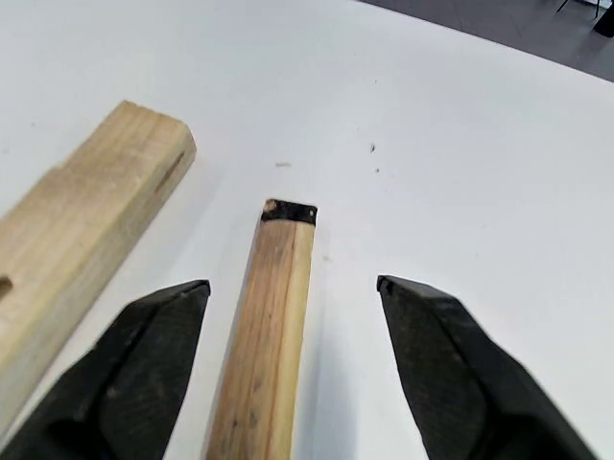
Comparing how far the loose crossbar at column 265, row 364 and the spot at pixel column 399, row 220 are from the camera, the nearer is the loose crossbar at column 265, row 364.
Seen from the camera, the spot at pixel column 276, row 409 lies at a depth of 3.9 in.
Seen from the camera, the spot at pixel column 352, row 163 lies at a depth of 7.0 in.
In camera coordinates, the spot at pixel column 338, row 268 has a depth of 5.7 in.
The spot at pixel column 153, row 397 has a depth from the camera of 2.6 in.
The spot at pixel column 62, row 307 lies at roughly 4.1 in from the camera.
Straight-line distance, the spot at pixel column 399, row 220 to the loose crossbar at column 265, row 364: 4.2 in.
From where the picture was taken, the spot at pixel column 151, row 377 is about 2.6 in away.
